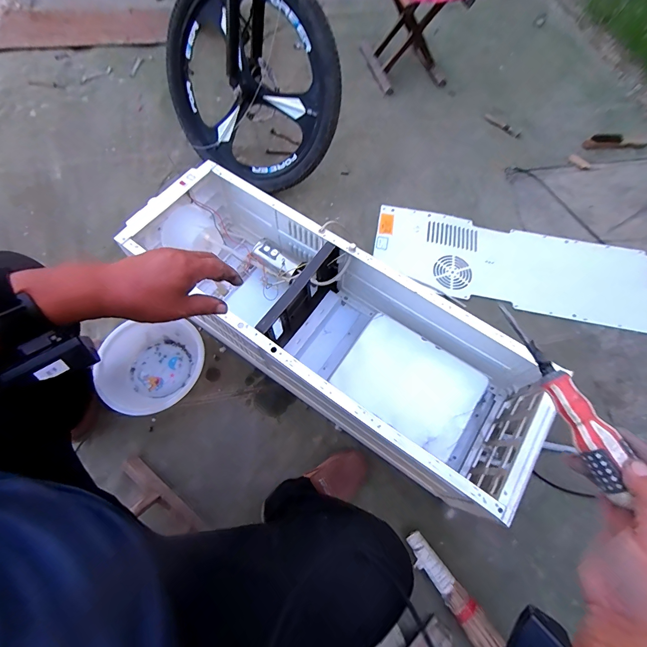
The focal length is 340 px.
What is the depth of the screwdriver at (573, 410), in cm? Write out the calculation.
Edge pixels: (503, 305), (619, 506)
Actual span parallel to the image plane ≈ 20.6 cm
Span in the image = √((619 - 503)² + (506 - 305)²) = 232 px
Distance from the camera = focal length · actual span / span in the image = 340 · 20.6 / 232 = 30.2 cm
